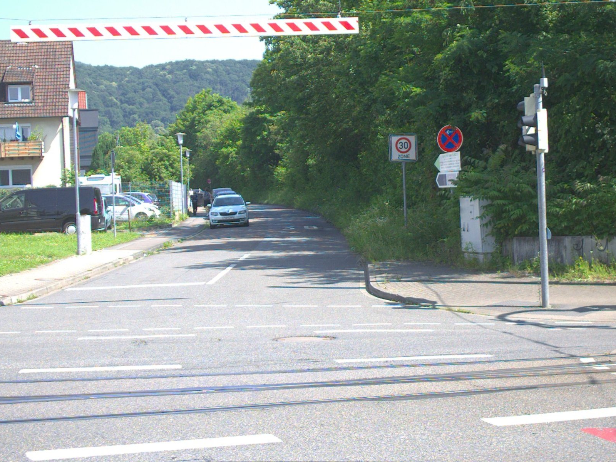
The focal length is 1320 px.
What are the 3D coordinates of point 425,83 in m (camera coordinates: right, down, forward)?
(2.50, -3.14, 28.24)

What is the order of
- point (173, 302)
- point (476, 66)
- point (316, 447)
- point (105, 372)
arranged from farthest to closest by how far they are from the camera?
1. point (476, 66)
2. point (173, 302)
3. point (105, 372)
4. point (316, 447)

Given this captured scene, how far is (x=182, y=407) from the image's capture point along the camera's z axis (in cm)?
957

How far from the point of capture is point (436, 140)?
111 ft

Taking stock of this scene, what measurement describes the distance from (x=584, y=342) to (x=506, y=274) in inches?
367

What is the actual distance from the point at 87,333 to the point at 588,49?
12.1 m

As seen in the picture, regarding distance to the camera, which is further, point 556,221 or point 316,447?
point 556,221

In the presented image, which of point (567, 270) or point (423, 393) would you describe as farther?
point (567, 270)

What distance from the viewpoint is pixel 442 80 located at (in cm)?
2944

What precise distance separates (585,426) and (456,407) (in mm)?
1097

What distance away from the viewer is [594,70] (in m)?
23.7

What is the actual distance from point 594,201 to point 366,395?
1451cm

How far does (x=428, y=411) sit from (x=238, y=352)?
15.8 ft

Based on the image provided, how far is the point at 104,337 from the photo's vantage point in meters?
16.3

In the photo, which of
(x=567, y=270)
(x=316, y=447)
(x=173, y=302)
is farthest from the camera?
(x=567, y=270)

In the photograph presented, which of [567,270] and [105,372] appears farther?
[567,270]

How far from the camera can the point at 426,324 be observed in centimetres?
1768

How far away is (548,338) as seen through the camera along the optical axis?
15.1 metres

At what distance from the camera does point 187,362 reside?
12.9 meters

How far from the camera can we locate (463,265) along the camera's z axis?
25.9 metres

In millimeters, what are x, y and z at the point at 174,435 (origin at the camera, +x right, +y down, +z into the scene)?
(-848, 1290, 8380)

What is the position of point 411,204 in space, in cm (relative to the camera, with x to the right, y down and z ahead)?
(310, -78, 3944)

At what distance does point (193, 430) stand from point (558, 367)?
4.00 meters
